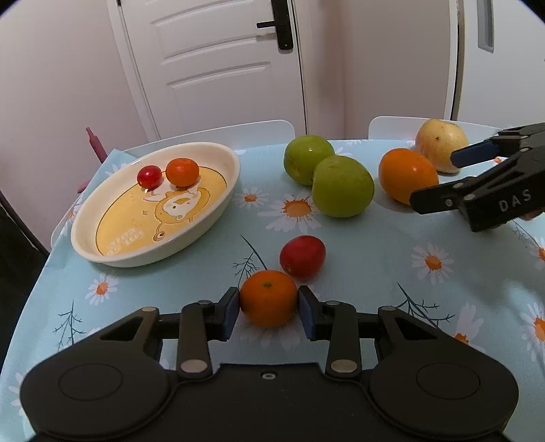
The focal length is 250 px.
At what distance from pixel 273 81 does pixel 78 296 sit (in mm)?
1126

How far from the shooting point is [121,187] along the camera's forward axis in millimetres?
295

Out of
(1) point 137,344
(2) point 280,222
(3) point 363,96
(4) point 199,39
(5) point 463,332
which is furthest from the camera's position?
(4) point 199,39

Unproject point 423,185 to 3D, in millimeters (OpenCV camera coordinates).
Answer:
(136, -44, 193)

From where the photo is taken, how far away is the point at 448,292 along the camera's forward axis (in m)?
0.15

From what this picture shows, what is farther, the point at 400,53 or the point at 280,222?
the point at 400,53

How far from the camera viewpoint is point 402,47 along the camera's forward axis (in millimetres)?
403

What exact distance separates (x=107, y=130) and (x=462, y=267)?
3.905ft

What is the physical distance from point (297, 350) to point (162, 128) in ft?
4.34

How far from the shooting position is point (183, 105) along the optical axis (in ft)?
3.53

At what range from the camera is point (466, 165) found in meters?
0.18

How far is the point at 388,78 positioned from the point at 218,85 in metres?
0.78

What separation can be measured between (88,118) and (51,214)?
1.362 ft

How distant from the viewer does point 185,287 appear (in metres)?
0.19

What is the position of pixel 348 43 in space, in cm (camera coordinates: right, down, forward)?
(31.4, -77.1, 76.4)

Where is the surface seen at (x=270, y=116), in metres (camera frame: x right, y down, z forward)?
(0.004, -0.574, 1.128)

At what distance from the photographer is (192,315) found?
9.3cm

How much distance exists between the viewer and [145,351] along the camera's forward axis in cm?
6.8

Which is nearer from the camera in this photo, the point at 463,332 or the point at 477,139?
the point at 463,332

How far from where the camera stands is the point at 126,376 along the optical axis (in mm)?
50

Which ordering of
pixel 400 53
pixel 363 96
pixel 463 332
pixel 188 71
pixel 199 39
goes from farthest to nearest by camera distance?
pixel 188 71 > pixel 199 39 > pixel 363 96 > pixel 400 53 > pixel 463 332

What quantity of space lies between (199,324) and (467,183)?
0.16m

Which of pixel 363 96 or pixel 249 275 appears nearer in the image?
pixel 249 275
